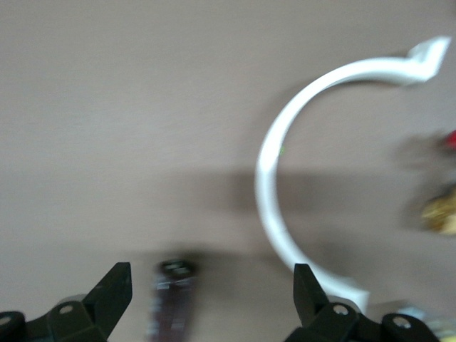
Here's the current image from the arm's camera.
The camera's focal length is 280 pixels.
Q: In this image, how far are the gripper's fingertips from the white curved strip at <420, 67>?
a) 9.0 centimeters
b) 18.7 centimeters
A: b
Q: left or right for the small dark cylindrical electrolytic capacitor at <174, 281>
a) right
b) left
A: b
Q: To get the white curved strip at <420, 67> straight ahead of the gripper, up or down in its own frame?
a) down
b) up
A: b
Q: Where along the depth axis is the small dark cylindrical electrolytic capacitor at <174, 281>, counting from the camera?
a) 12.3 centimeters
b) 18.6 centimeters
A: b
